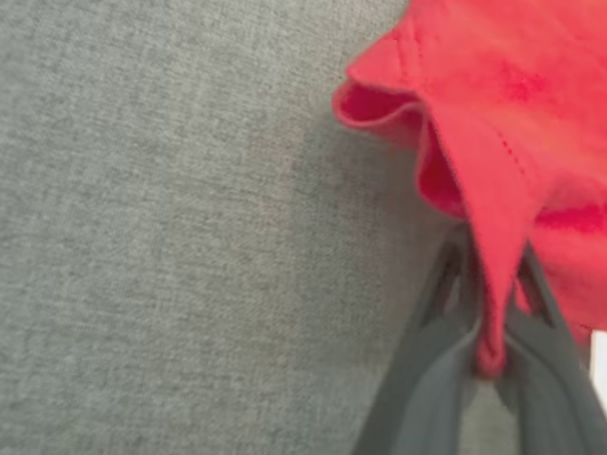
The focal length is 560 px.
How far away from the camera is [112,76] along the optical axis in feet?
0.471

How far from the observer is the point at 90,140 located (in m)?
0.138

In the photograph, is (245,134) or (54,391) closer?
(54,391)

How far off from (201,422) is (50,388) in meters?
0.028

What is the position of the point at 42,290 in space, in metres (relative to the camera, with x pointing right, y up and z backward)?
(-0.049, -0.012, -0.127)

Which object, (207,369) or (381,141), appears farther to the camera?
(381,141)

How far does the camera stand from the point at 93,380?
12.5 cm

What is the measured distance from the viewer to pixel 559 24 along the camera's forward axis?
15.9 cm

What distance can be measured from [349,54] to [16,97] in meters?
0.080

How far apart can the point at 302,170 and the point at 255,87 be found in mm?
25

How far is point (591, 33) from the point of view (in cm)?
16.2

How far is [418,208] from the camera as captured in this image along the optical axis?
153 mm

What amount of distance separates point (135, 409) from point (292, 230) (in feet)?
0.163

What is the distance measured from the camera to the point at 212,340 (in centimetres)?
13.1

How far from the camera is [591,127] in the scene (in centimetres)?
16.2

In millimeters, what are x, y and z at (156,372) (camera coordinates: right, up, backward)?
(-29, -30, -127)
